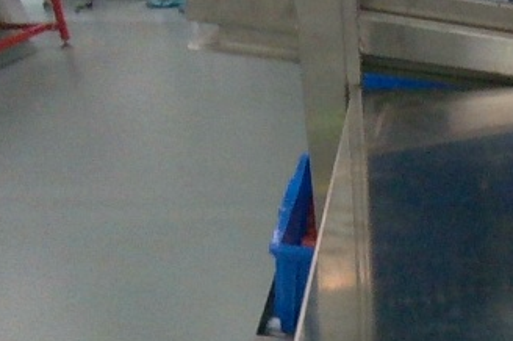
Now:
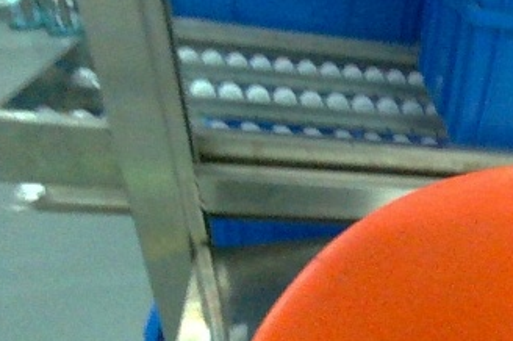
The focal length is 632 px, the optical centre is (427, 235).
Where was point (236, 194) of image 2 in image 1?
[392, 39]
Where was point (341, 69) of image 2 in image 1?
out of view
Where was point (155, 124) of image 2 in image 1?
out of view
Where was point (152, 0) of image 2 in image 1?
out of view
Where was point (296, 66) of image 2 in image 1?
out of view
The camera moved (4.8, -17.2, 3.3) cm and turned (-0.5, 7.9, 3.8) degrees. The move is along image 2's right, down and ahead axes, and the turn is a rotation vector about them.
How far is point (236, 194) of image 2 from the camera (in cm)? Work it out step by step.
Match in image 1: (392, 39)
Lens distortion: small
Without the rotation = (392, 39) rotated by (0.5, -7.9, -3.8) degrees = (290, 35)
Parallax in y = 35 - 194 = -159 px
Pixels from centre = 35 - 235 = -200 px
Depth = (focal length × move down - pixels from centre × move ahead) / parallax = (632 × (-17.2) - (-200) × 3.3) / (-159) = (-10870.4 - (-660)) / (-159) = -10210.4 / (-159) = 64.2 cm
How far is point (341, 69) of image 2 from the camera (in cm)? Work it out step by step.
Match in image 1: out of view, so can't triangulate
Estimated depth ≈ 104.3 cm
